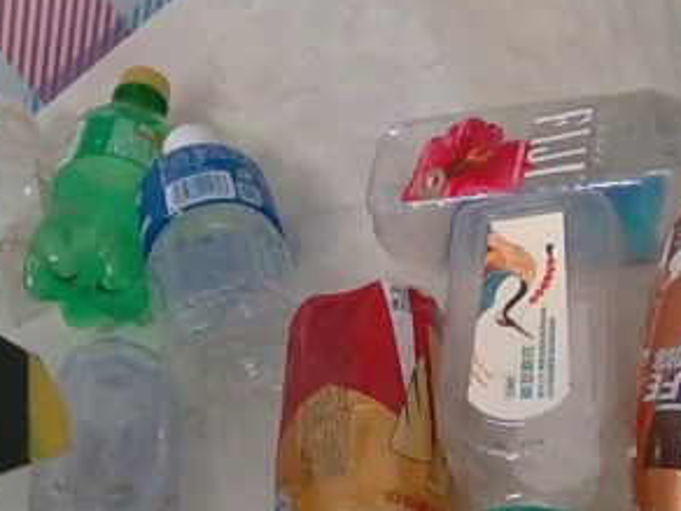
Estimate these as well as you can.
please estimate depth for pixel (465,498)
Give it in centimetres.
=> 29
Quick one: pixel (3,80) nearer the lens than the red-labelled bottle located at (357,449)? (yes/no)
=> No.
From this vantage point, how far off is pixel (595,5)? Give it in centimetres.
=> 32
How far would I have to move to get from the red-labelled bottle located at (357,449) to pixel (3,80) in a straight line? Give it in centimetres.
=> 51
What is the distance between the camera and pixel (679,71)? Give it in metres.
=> 0.34
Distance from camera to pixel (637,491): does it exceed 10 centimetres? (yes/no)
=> Yes.
